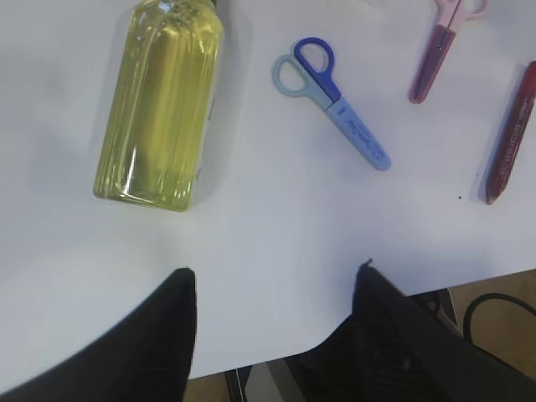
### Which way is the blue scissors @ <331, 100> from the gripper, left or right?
My answer: right.

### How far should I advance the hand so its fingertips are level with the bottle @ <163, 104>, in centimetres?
Estimated 15.7 centimetres.

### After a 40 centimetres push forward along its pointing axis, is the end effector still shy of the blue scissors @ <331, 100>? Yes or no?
No

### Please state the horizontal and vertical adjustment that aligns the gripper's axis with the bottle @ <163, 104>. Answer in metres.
It's 0.068 metres to the left and 0.029 metres up.

